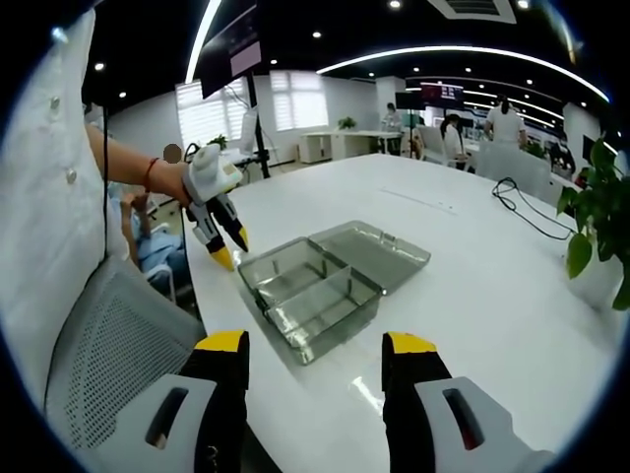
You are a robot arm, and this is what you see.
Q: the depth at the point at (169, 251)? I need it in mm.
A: 822 mm
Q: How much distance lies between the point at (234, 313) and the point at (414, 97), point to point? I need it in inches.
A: 158 in
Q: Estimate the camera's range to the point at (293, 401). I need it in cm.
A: 16 cm
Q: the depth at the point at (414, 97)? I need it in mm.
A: 2685 mm
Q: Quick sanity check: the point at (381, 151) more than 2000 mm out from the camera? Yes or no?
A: yes
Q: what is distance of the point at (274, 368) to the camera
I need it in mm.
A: 190 mm
